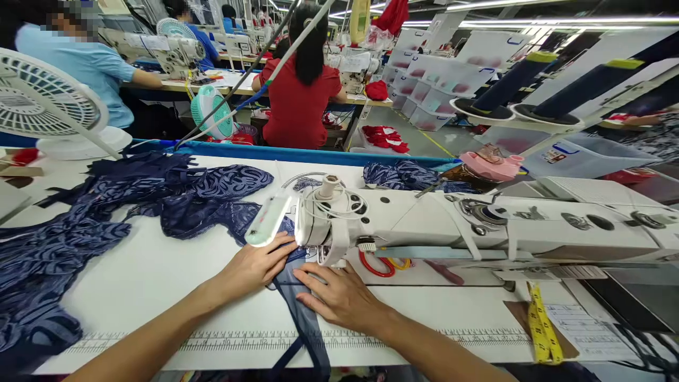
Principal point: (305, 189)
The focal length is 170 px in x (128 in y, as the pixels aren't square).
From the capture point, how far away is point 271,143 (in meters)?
0.996

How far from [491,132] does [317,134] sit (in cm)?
236.8

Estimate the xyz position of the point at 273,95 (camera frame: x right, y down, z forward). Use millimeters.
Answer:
(-158, -615, 821)

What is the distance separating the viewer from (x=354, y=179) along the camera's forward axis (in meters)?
0.528

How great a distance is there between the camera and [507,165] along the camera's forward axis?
38.6 cm

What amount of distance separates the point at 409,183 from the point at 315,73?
809mm

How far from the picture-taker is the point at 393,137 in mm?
1489

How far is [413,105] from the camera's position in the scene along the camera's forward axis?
2.802 m

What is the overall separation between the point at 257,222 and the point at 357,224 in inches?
3.93

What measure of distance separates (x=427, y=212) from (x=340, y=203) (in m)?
0.097

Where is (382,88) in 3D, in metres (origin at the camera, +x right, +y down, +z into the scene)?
(0.490, -0.859, 1.064)

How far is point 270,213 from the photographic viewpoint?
0.176 meters

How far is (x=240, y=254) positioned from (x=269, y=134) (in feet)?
2.914

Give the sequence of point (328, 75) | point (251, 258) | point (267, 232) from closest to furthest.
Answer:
point (267, 232)
point (251, 258)
point (328, 75)

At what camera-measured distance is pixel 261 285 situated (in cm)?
27.1

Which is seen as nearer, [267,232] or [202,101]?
[267,232]

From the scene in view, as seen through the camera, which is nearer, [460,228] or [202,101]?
[460,228]

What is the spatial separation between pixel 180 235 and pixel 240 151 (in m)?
0.430

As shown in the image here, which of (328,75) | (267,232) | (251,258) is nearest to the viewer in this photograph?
(267,232)

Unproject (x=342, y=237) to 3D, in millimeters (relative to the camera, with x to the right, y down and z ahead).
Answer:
(28, 47, 125)

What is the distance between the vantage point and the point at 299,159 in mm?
627

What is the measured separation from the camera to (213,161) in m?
0.501
